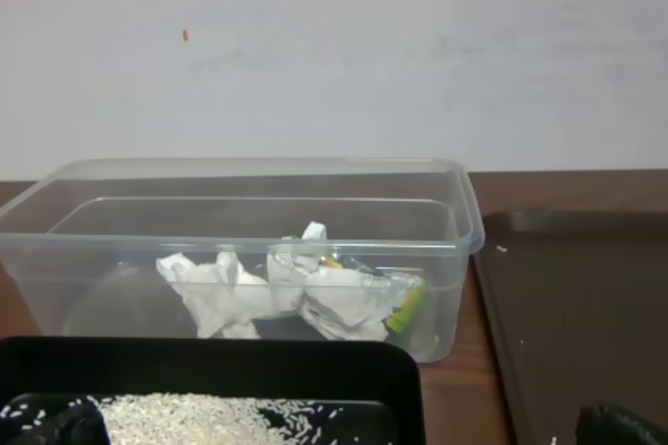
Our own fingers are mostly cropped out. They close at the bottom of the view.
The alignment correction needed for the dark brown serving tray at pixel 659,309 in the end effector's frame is 24.1cm right and 13.1cm down.
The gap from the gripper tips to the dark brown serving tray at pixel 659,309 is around 36.8cm.
